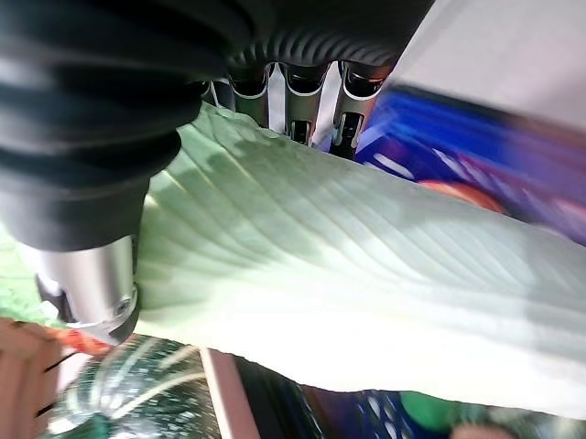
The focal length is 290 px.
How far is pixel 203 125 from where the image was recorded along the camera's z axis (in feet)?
0.35

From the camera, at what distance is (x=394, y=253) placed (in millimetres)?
100

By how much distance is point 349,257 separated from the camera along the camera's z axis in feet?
0.33

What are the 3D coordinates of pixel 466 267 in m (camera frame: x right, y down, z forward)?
(0.064, 0.012, 0.099)

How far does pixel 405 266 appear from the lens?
10.1cm

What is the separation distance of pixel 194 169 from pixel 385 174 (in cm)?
7.1

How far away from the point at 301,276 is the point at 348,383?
0.05 m

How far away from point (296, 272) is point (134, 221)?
0.05 meters

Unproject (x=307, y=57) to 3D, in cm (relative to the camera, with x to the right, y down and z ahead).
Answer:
(0.7, -4.3, 7.0)

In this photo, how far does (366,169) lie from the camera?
0.358 ft

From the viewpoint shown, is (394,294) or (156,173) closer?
(156,173)

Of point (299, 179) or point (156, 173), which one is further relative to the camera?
point (299, 179)

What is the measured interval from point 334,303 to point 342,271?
12 mm

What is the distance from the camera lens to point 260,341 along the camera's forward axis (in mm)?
106

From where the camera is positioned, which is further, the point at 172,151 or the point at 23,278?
the point at 23,278

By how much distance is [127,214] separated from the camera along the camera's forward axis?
66mm

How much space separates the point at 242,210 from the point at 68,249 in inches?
1.85

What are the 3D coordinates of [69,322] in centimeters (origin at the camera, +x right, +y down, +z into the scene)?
(-5.6, 2.4, 7.7)

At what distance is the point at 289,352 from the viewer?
0.11 meters

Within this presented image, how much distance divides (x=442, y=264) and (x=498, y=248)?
20 millimetres

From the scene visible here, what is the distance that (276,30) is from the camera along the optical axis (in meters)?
0.06
